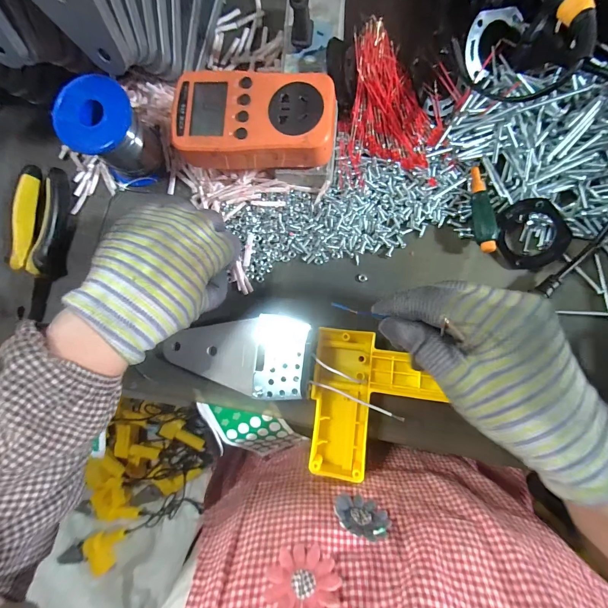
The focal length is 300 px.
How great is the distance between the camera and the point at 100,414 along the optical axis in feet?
0.637

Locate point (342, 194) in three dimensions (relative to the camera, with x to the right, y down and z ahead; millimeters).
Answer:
(35, -98, 272)

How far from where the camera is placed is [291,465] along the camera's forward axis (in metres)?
0.261

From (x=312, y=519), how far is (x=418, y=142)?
304mm

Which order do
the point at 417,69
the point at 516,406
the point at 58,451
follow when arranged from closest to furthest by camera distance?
the point at 516,406 < the point at 58,451 < the point at 417,69

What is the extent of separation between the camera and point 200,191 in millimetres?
286

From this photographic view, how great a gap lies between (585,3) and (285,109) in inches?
7.45

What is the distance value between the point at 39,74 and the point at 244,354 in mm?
337

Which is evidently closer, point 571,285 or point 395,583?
point 395,583

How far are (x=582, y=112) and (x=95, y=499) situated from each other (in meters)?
1.440

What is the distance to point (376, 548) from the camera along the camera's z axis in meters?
0.186

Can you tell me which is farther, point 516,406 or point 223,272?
point 223,272

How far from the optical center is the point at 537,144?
0.255 metres

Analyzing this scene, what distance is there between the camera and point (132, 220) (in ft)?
0.700

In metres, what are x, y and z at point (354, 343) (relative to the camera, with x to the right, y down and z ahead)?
(0.043, 0.034, 0.261)

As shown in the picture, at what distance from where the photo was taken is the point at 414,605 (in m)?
0.152

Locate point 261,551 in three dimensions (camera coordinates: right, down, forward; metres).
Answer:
(-0.026, 0.150, 0.183)

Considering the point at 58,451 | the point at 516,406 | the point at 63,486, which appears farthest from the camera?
the point at 63,486

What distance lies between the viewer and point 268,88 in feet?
0.743

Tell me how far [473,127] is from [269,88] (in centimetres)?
17.6

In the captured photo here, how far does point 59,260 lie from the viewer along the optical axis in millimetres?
292

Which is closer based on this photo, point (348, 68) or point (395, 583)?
point (395, 583)

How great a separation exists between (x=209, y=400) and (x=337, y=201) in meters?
0.216
